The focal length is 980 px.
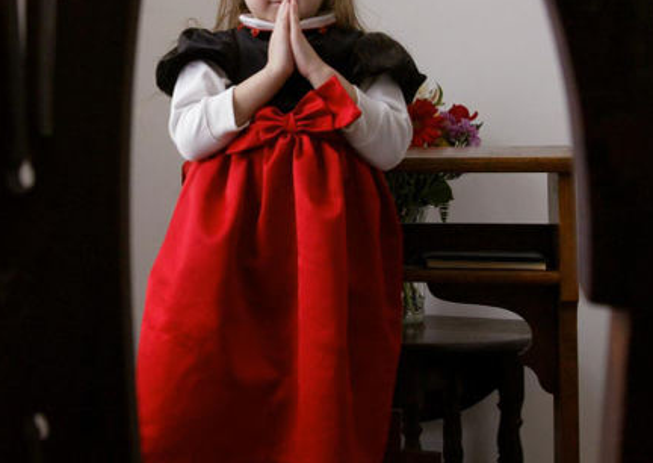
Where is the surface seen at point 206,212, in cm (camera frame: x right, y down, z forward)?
(-15, -2, 126)

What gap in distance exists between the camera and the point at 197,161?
130 centimetres

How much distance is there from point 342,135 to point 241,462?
1.39 ft

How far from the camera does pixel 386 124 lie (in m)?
1.28

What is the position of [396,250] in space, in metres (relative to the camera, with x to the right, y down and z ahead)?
(0.09, 0.02, 1.34)

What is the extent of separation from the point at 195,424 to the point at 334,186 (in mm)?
332

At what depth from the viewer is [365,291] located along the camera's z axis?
1259mm

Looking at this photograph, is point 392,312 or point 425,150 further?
point 425,150

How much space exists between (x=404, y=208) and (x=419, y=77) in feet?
1.30

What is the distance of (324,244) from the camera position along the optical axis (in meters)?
1.20

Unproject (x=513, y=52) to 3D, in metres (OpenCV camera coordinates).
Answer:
(0.39, -0.38, 2.13)

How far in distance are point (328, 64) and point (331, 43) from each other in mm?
30

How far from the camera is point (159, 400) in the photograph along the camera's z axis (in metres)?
1.19

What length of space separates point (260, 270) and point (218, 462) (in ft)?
0.77

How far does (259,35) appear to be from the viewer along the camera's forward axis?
4.47 feet

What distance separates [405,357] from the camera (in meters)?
1.72

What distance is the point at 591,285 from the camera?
0.80ft

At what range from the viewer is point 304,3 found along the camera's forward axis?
134 centimetres

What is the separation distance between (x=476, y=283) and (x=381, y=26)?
85 centimetres
